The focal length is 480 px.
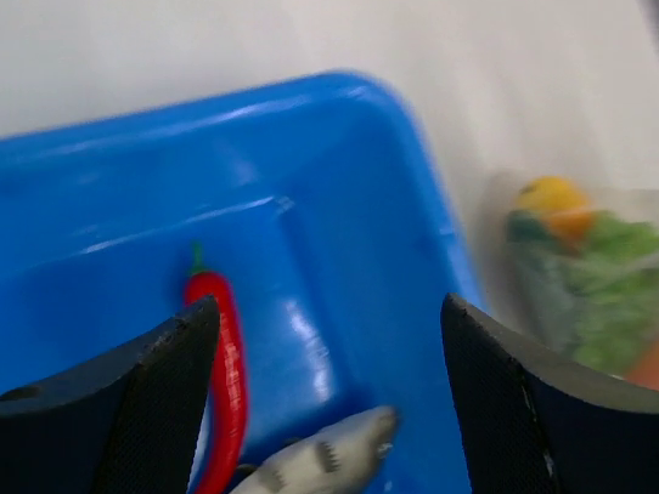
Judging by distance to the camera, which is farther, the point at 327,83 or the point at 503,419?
the point at 327,83

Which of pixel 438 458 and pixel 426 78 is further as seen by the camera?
pixel 426 78

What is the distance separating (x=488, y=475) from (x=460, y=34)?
44.9 cm

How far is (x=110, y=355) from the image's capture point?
3.85 inches

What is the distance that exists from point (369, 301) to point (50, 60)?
0.262 m

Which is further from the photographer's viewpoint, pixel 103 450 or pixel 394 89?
pixel 394 89

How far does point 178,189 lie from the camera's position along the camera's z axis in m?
0.288

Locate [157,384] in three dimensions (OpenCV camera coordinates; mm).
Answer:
(-35, 28, 96)

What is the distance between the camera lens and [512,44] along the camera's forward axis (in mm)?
488

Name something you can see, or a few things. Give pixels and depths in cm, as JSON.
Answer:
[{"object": "grey fish", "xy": [307, 481], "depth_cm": 29.3}, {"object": "red chili", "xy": [223, 378], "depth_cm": 30.0}]

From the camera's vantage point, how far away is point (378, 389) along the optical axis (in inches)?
13.10

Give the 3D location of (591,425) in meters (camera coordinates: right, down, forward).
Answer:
(0.035, 0.024, 0.062)

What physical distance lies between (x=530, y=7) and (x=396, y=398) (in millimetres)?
447

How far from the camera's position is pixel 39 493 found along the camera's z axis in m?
0.061

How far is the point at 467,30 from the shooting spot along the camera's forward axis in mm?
464

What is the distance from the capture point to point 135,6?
0.337 meters

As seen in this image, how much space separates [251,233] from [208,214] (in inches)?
1.30

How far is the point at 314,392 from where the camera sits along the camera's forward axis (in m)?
0.342
